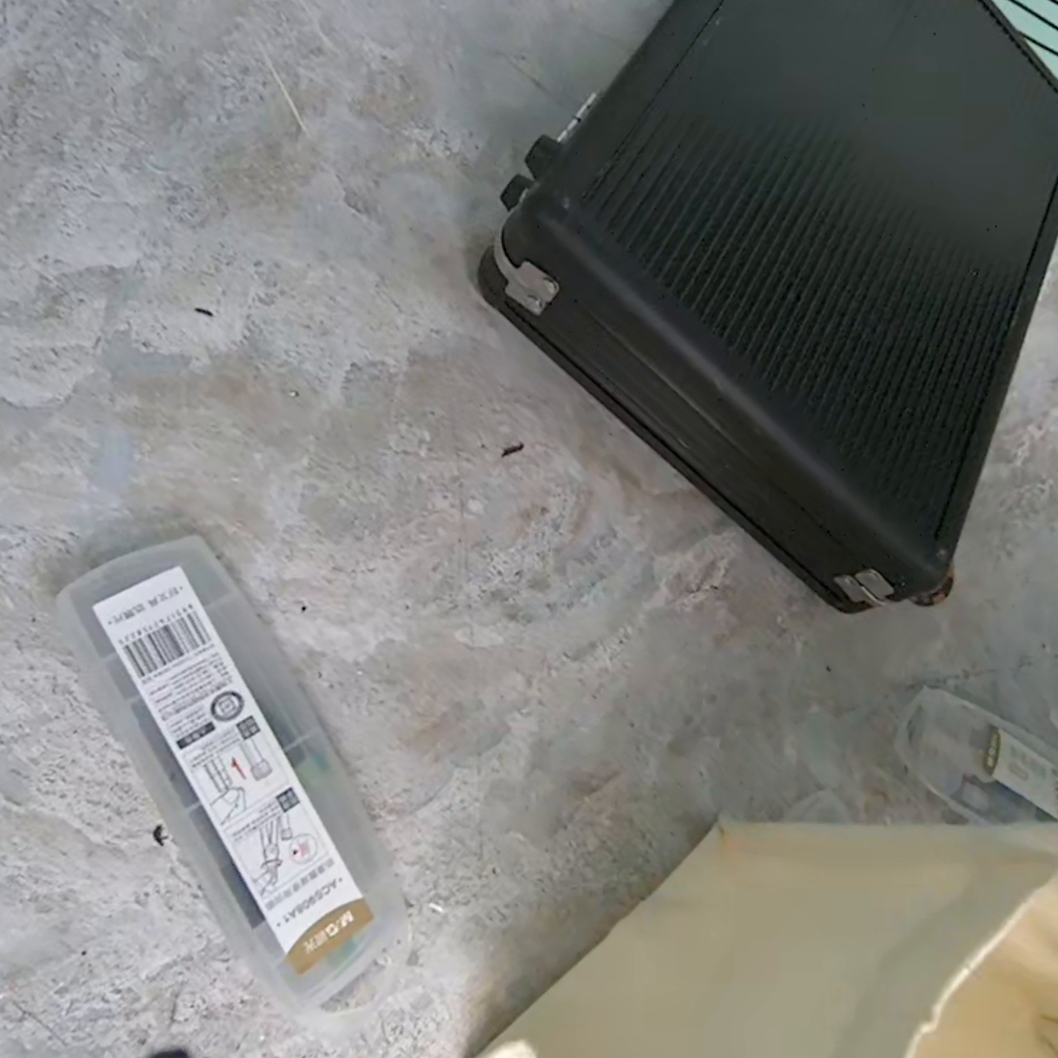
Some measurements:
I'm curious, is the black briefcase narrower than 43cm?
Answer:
Yes
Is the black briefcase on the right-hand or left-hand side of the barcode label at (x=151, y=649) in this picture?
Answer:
Right
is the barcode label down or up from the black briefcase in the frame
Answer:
Down
